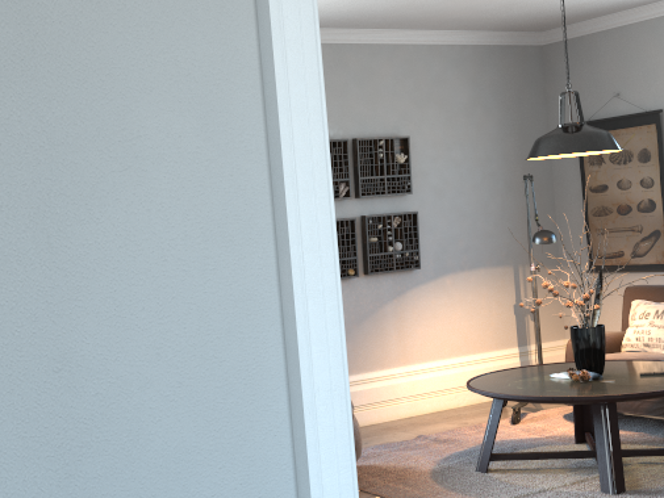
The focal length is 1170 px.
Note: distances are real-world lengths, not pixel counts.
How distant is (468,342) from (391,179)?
4.52 ft

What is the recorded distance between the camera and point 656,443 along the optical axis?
6.80 meters

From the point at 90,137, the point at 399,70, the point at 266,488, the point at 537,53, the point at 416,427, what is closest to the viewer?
the point at 90,137

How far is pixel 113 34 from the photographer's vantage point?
6.67 feet

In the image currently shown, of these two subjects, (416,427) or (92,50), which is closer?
(92,50)

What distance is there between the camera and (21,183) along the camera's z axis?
1926mm

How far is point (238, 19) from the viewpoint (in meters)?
2.18

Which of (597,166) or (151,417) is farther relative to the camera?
(597,166)

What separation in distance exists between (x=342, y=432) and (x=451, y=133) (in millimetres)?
6568

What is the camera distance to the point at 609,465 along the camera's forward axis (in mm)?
5718

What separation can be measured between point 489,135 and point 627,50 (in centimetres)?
114

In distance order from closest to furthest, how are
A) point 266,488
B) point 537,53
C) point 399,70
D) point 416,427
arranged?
point 266,488 → point 416,427 → point 399,70 → point 537,53

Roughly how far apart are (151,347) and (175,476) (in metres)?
0.24

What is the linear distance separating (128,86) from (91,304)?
392 mm

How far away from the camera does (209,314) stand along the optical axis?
6.99 ft

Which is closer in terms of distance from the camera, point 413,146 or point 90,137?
point 90,137

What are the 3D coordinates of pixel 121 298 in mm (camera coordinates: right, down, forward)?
(-370, 88, 2027)

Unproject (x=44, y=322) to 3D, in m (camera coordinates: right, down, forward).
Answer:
(-0.49, 0.12, 1.94)

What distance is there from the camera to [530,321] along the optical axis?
29.8 ft

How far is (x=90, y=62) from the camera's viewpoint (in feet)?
6.58

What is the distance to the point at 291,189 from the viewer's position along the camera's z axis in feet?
7.18

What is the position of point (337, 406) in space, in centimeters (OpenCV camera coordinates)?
(1, 31, 227)

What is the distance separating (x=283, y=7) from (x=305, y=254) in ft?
1.54
